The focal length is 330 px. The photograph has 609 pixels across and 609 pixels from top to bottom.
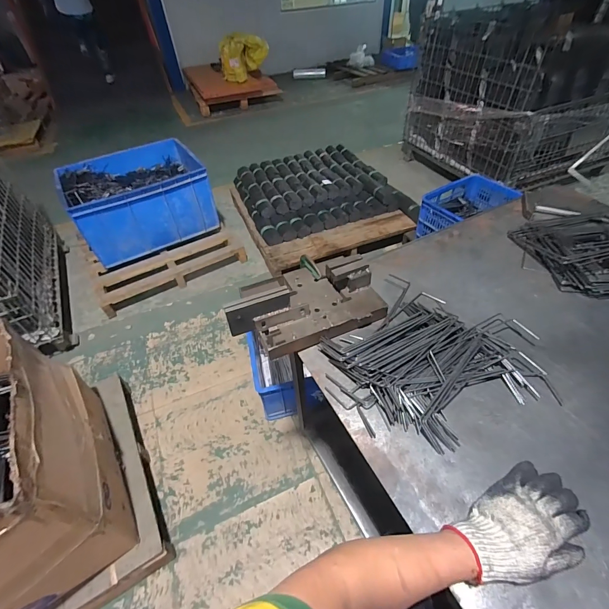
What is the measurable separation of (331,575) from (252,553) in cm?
88.2

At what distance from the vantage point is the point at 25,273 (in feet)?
4.883

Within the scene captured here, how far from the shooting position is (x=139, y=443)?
1.248 metres

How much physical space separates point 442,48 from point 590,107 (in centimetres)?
94.1

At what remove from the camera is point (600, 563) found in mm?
404

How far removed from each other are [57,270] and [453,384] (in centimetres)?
207.6

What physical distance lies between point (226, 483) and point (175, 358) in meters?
0.622

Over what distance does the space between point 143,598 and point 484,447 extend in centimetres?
106.5

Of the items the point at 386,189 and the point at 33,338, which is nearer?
the point at 33,338

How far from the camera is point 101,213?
5.334ft

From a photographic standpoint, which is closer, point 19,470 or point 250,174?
point 19,470

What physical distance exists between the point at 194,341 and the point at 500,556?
4.665ft

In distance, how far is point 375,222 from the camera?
2007mm

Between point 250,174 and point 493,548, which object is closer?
point 493,548

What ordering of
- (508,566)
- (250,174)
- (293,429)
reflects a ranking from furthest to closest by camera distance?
(250,174) → (293,429) → (508,566)

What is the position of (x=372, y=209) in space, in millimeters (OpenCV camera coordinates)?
(412, -573, 2006)

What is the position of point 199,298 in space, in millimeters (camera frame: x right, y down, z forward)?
(-573, -32, 1814)

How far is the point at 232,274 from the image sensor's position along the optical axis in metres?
1.910

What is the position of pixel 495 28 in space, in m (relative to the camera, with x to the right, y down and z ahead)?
(1.019, -1.472, 1.780)

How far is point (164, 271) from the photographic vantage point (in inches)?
72.81

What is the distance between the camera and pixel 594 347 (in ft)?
1.994

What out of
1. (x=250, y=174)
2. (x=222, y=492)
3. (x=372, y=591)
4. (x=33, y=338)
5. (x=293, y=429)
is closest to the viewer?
(x=372, y=591)

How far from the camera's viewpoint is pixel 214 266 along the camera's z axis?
75.65 inches
